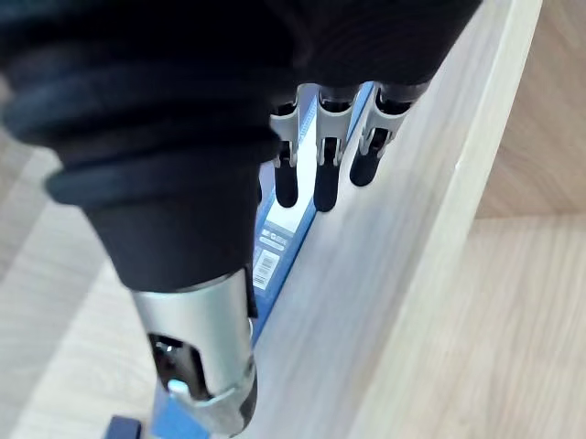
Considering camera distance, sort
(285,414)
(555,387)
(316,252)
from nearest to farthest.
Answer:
(285,414) < (316,252) < (555,387)

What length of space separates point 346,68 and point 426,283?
0.317 feet

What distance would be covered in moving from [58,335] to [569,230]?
0.684 metres

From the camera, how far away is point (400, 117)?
0.379 ft

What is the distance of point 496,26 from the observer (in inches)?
5.37

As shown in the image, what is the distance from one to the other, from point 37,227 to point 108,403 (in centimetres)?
24.0

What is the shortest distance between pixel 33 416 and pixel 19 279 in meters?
0.169

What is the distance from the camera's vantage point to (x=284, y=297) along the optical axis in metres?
0.208

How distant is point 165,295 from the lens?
0.063 meters

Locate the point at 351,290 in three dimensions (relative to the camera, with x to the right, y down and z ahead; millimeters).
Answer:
(36, 33, 151)

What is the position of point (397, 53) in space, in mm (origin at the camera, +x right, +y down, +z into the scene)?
(28, -44, 68)

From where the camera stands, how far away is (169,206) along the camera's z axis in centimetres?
5.3

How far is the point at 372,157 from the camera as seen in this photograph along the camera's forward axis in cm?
14.1

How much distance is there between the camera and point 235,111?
53 millimetres

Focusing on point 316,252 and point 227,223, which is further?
point 316,252

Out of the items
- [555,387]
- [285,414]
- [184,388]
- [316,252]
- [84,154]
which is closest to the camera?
[84,154]

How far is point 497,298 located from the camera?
416 millimetres

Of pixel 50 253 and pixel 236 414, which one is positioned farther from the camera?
pixel 50 253

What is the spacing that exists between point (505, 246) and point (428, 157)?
39.7 cm

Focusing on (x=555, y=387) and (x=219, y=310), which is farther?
(x=555, y=387)

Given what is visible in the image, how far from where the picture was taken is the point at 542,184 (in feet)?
1.140

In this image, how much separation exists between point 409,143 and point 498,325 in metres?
0.385

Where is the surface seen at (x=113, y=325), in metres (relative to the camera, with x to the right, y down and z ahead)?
(-0.225, 0.124, 0.356)
